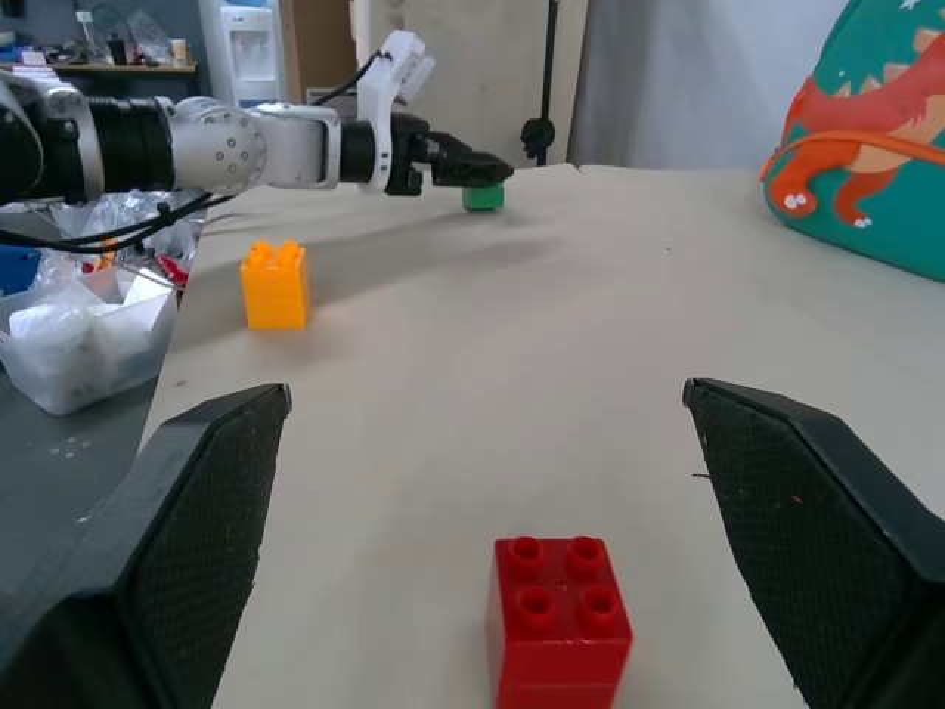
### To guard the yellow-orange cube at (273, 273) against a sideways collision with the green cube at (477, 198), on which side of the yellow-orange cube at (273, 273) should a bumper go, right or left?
right

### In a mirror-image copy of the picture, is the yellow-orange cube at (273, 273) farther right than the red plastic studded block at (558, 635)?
yes

